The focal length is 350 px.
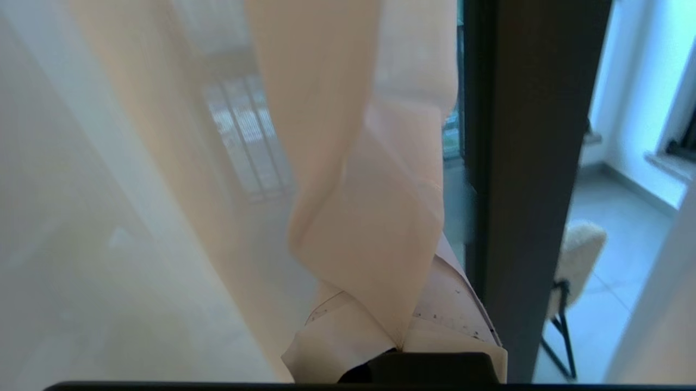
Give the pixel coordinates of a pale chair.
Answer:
[579, 256]

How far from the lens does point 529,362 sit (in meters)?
0.398

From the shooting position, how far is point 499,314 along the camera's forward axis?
1.177 feet
